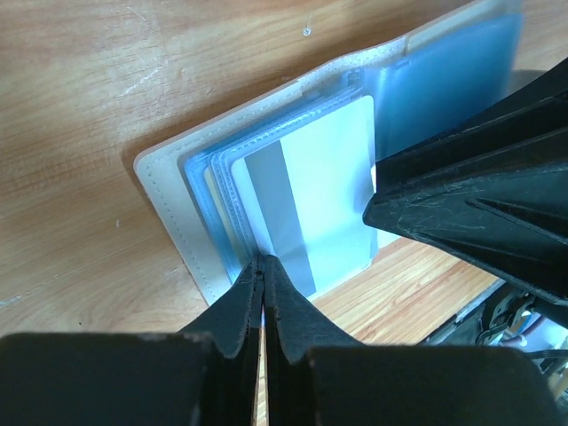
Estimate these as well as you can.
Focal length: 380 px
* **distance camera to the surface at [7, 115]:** 8.9 cm
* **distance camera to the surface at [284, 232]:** 14.2 cm
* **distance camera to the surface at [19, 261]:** 10.5 cm
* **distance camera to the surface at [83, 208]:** 10.9 cm
